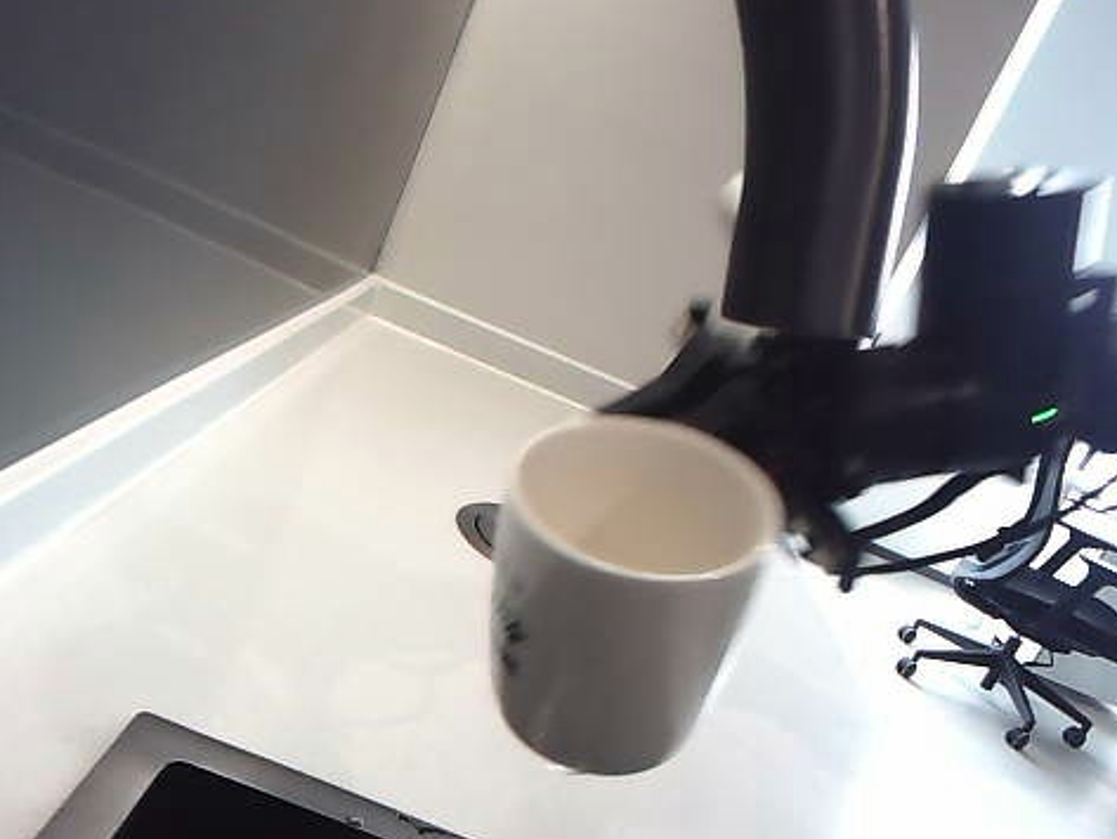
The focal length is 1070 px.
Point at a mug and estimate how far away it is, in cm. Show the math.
Location: (636, 523)
Edge pixels: (536, 750), (680, 427)
Apparent size = sqrt((680 - 536)^2 + (750 - 427)^2) = 354 px
Actual size ≈ 12.3 cm
Depth = focal length * actual size / apparent size = 1070 * 12.3 / 354 = 37.2 cm
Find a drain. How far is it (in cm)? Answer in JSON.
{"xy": [478, 521], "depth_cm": 88.6}
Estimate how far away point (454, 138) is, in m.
1.279
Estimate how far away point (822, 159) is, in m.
0.150
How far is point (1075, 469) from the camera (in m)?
0.442
